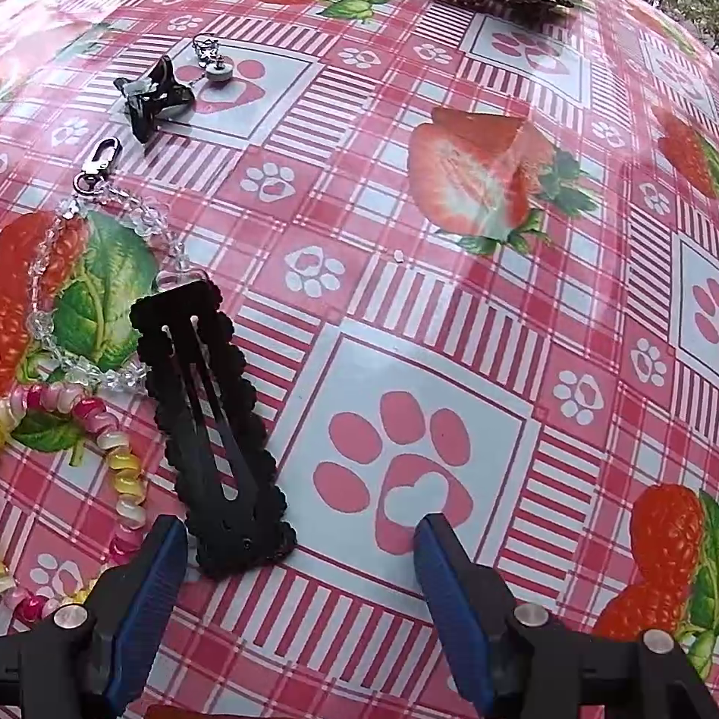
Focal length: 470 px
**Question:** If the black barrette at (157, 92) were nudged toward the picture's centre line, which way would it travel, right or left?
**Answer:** Right

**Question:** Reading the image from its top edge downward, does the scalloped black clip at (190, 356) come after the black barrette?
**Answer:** Yes

